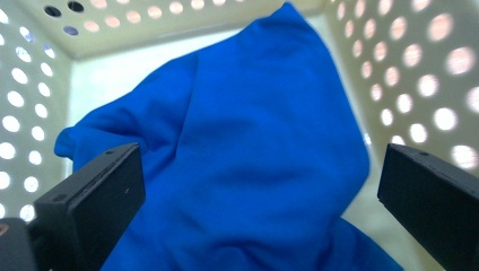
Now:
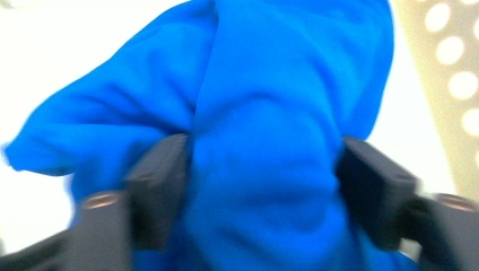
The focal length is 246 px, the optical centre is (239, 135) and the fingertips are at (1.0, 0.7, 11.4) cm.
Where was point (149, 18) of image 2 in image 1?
[157, 67]
